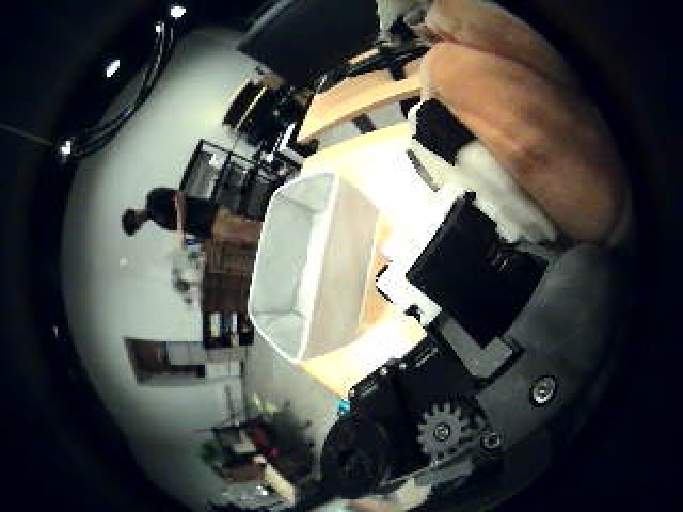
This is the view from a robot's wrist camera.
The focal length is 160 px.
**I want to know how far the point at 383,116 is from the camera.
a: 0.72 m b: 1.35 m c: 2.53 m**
b: 1.35 m

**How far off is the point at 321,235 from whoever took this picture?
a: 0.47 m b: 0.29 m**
a: 0.47 m

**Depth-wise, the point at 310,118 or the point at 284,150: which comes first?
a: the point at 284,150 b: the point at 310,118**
b: the point at 310,118

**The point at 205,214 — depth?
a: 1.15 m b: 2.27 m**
a: 1.15 m

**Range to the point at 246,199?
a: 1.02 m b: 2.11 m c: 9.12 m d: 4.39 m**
b: 2.11 m

